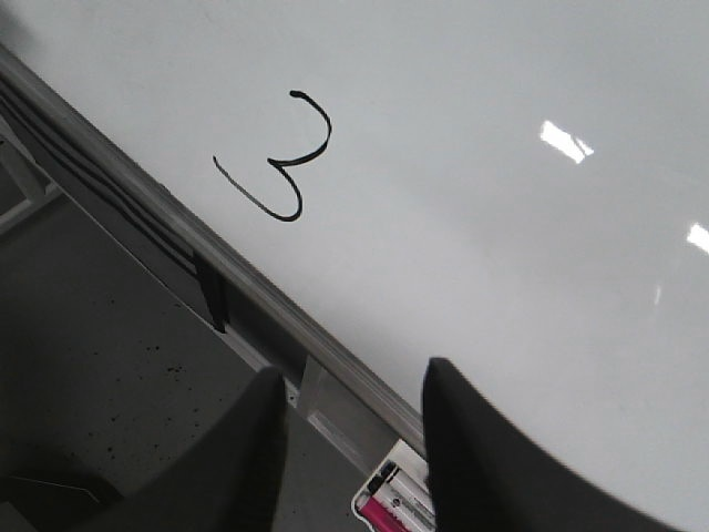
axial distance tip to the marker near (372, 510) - 9 in
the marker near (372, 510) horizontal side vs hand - right
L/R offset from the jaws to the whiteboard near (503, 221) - right 3 in
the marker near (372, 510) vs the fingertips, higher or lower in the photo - lower
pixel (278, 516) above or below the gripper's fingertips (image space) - below
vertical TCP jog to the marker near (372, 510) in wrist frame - down 11 in
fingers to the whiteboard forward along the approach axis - 6 in
